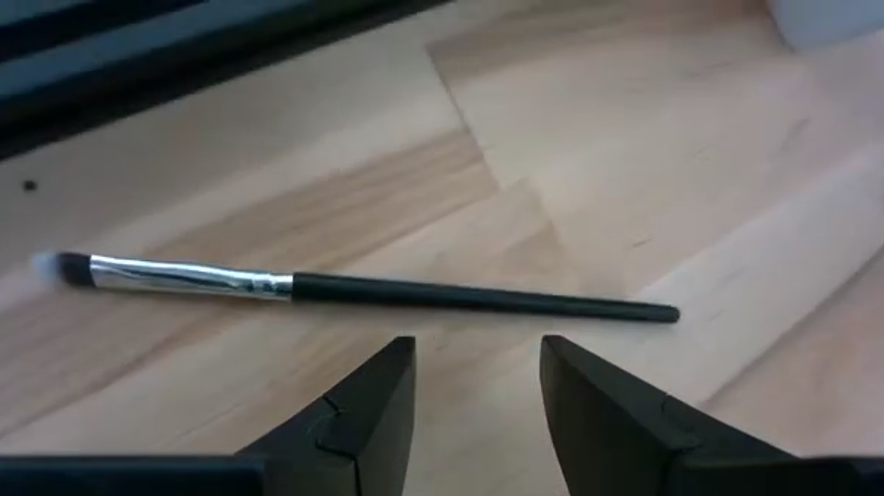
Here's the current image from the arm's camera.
[request] how far till the fingertips are even with the thin black brush at (376, 290)
Use centimeters. Leave out the unit.
[reply] 0.9
[request] Q: in the gripper frame, how should the end effector translate to align with the thin black brush at (376, 290)? Use centimeters.
[reply] left by 2.5; up by 1.2
